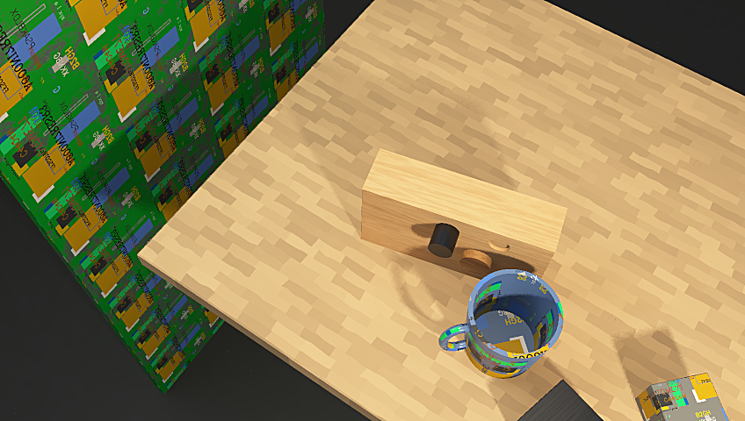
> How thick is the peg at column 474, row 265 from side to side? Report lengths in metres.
0.034 meters
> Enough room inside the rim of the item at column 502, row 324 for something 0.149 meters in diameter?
No
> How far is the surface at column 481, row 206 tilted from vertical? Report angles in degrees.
90 deg
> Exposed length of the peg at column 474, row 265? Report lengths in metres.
0.010 meters
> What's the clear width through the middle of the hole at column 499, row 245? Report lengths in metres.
0.023 meters
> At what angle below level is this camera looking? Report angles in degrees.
60 deg
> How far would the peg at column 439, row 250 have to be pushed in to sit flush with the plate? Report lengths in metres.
0.027 meters
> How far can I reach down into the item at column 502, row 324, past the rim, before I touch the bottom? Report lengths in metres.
0.083 meters
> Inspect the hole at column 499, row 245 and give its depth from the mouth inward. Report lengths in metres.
0.004 meters
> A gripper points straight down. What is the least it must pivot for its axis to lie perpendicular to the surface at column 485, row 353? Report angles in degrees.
85 deg
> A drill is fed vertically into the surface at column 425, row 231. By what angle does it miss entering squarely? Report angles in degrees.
90 deg
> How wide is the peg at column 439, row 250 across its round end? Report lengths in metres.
0.027 meters
